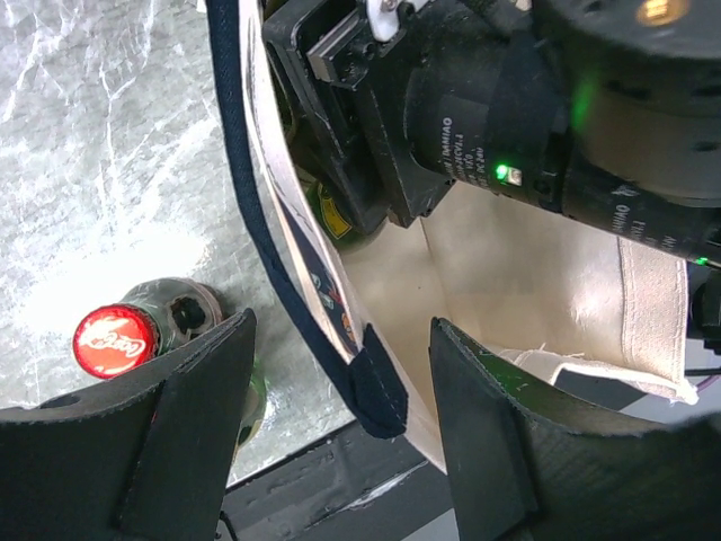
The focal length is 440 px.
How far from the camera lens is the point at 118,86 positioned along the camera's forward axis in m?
0.390

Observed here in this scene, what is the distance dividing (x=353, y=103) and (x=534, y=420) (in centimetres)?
11.8

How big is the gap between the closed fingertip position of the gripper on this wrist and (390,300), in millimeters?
286

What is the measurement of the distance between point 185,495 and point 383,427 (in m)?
0.085

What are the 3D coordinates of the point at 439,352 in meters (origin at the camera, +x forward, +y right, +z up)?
(0.132, 0.024, -0.024)

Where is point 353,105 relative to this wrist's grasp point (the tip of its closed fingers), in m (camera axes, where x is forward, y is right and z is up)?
(0.000, 0.004, 0.075)

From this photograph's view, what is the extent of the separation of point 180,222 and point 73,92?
0.472 feet

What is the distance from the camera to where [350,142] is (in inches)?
6.29

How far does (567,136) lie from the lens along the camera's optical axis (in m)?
0.118

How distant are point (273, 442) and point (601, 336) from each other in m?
0.292

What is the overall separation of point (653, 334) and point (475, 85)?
0.160 m

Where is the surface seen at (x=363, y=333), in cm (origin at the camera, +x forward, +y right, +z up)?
(17.4, 0.2, -2.3)

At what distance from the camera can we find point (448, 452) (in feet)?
0.385

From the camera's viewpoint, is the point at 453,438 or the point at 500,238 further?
the point at 500,238

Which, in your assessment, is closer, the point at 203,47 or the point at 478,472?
the point at 478,472

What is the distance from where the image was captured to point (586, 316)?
24.9 centimetres

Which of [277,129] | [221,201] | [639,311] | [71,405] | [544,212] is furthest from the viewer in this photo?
[221,201]

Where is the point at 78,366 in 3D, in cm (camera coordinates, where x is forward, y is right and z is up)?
(36.8, -23.7, -7.9)

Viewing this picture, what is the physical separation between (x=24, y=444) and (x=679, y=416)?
0.631 metres

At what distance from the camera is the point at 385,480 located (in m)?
0.418

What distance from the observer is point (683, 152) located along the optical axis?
74mm

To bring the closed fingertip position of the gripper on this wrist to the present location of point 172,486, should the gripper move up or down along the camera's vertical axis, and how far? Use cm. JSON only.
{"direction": "down", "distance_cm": 2.5}

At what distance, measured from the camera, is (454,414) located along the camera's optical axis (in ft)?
0.364

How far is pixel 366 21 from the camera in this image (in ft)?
0.414

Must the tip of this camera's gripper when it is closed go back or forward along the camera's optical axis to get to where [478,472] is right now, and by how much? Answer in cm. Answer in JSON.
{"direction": "back", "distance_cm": 5.9}

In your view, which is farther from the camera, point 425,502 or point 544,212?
point 425,502

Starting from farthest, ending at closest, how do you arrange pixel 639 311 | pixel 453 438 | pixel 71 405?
1. pixel 639 311
2. pixel 453 438
3. pixel 71 405
